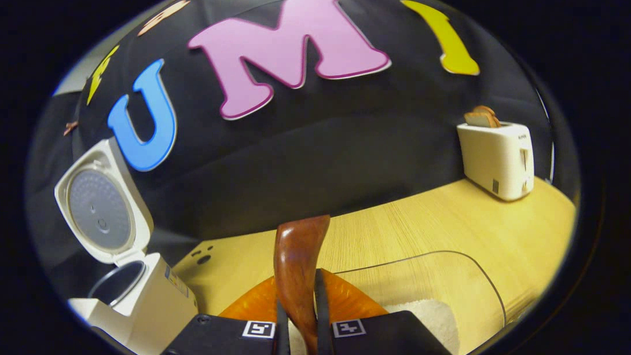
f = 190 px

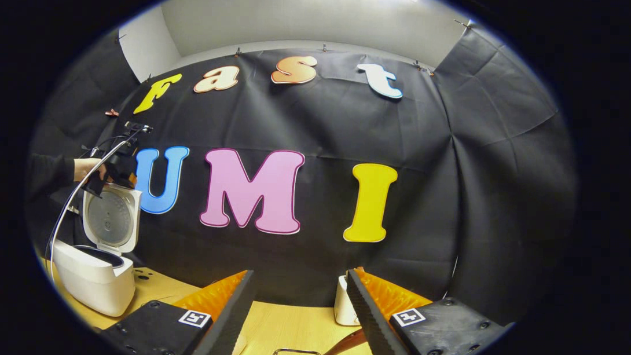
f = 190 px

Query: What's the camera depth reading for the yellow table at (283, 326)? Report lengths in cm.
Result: It's 38.4 cm away.
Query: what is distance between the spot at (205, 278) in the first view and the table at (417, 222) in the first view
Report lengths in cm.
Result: Approximately 56.1 cm.
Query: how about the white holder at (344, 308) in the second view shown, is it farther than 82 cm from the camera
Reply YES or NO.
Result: NO
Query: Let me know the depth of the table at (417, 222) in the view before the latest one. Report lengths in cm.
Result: I'd say 35.2 cm.
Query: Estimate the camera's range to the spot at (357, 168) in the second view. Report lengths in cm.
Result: Close to 61.6 cm.
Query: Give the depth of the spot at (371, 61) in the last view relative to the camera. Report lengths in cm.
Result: It's about 76.8 cm away.
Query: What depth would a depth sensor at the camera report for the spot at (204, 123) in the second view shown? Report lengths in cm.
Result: The camera is 60.9 cm from the spot at (204, 123) in the second view shown.
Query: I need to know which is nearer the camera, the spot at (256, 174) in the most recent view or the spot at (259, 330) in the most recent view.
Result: The closer one is the spot at (259, 330) in the most recent view.
